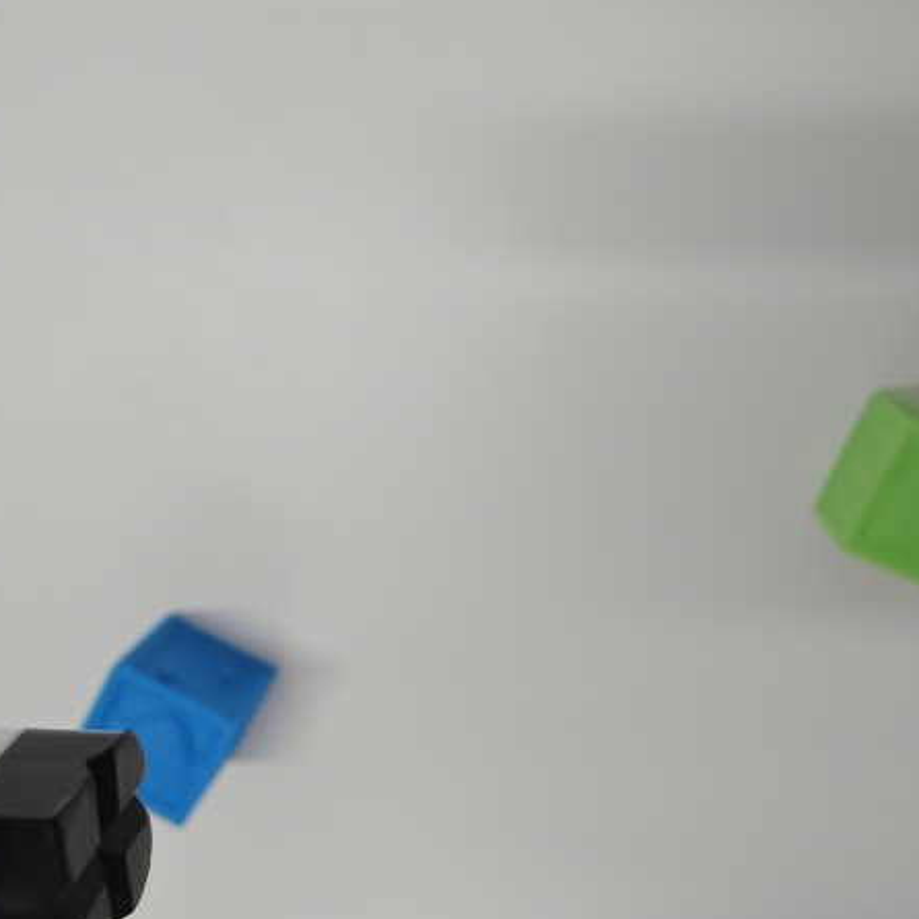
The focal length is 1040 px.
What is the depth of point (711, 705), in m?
0.465
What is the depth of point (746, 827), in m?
0.480
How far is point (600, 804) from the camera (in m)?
0.479
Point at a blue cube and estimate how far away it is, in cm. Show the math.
Location: (178, 711)
Opposite edges: (112, 667), (233, 753)
Span in the image = sqrt((233 - 112)^2 + (753 - 667)^2) = 148 px
Real span ≈ 5.8 cm
Depth = focal length * real span / span in the image = 1040 * 5.8 / 148 = 40.8 cm
